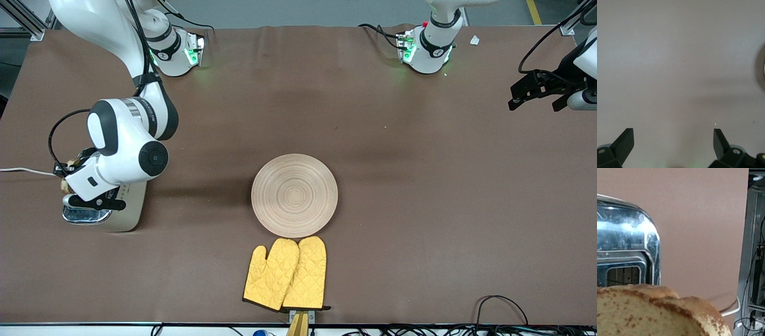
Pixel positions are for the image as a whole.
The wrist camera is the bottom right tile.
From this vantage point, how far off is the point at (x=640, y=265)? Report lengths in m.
0.289m.
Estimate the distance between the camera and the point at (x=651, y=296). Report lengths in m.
0.172m.
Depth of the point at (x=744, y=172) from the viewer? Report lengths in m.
0.755m.
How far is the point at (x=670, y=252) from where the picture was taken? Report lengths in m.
0.584m.
